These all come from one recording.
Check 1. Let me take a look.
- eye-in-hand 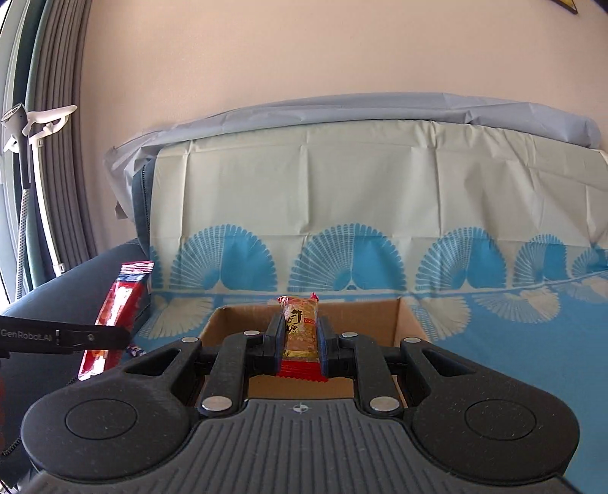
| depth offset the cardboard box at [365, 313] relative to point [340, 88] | -31.6 cm |
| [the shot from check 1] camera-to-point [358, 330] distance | 41.9 cm |
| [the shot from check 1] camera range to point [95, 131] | 80.3 cm |
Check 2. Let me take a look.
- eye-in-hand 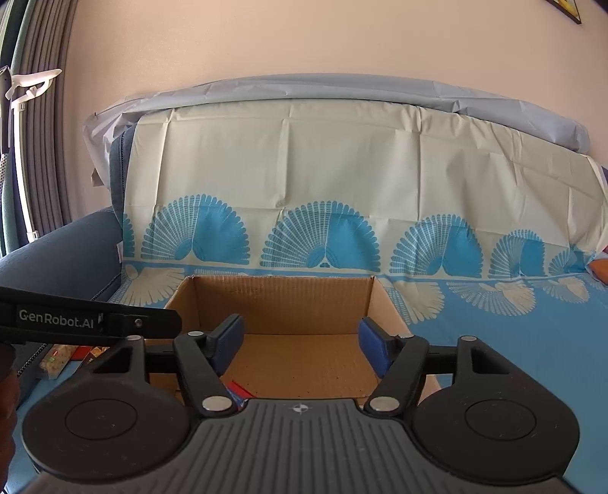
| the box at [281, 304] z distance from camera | 41.7 cm |
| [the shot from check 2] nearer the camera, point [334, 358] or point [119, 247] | point [334, 358] |
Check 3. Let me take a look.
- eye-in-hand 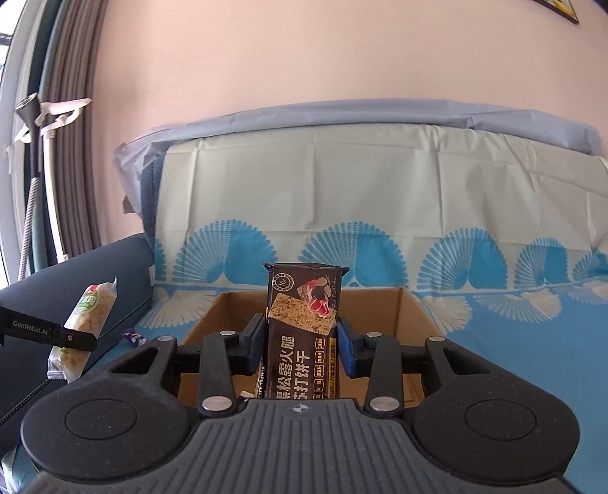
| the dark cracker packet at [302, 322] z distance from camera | 13.3 cm |
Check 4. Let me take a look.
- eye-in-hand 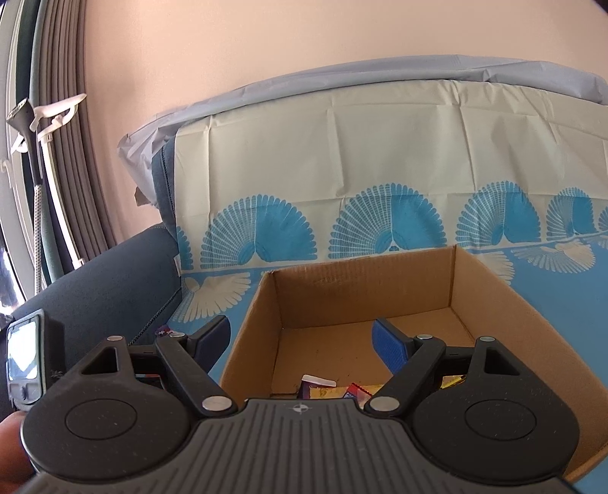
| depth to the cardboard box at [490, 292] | 27.8 cm |
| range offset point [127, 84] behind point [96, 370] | 67.2 cm |
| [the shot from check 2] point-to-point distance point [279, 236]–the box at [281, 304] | 24.6 cm |
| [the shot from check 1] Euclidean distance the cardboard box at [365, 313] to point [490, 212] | 47.8 cm |
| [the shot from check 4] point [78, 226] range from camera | 77.1 cm |
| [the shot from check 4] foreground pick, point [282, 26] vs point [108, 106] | point [282, 26] |
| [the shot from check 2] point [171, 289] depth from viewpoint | 58.4 cm |
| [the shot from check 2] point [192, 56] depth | 67.1 cm |
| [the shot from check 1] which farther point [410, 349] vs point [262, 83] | point [262, 83] |
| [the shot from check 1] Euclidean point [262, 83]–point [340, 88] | 23.4 cm |
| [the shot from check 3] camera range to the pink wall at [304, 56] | 73.6 cm |
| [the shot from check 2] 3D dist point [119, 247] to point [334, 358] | 55.4 cm |
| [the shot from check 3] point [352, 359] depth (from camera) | 9.3 cm |
